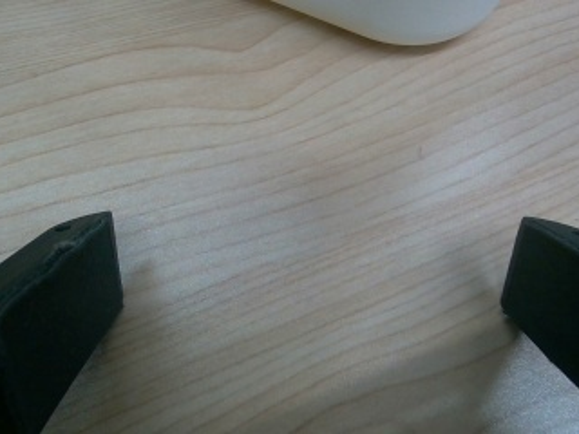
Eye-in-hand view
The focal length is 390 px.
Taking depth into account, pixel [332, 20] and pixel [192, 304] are 0.098 meters apart.
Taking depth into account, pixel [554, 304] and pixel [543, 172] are 0.059 meters apart.
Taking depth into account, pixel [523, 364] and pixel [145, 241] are 0.103 meters apart.
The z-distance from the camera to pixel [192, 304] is 0.100 meters.
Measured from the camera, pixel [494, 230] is 0.113 meters away.
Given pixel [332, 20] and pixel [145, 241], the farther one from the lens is pixel [332, 20].
